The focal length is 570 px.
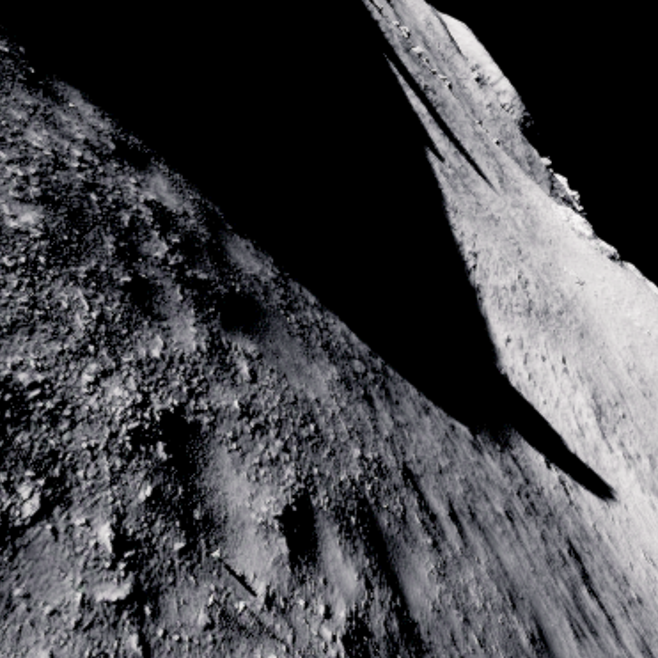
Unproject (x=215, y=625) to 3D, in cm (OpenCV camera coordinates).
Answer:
(-51, 140, 277)

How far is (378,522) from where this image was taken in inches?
202

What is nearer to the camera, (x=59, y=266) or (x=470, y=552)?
(x=59, y=266)

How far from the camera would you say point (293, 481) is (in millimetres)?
4296

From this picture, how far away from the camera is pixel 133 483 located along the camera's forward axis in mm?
2999

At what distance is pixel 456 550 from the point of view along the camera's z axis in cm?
655

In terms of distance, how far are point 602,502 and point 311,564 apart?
24839 mm

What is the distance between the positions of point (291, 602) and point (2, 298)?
2.24 meters

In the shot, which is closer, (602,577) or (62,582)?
(62,582)

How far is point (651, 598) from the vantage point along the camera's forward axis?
18725 mm

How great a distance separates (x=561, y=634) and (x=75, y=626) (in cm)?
807

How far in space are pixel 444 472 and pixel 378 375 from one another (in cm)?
195

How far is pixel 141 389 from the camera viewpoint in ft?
11.8

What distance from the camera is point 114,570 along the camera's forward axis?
2.56 metres

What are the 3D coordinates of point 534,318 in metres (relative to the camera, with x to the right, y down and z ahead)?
(15.08, -0.69, 39.37)

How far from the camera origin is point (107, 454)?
9.82ft

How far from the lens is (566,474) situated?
23423mm

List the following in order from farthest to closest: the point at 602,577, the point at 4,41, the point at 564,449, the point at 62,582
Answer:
the point at 564,449
the point at 602,577
the point at 4,41
the point at 62,582

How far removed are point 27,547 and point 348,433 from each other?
402 centimetres

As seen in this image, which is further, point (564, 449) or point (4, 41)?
point (564, 449)

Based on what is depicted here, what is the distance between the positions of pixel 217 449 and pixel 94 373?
0.89 m

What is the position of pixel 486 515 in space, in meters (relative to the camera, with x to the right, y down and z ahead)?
(2.74, 3.20, 9.35)

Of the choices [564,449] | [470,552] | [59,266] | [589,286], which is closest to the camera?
[59,266]
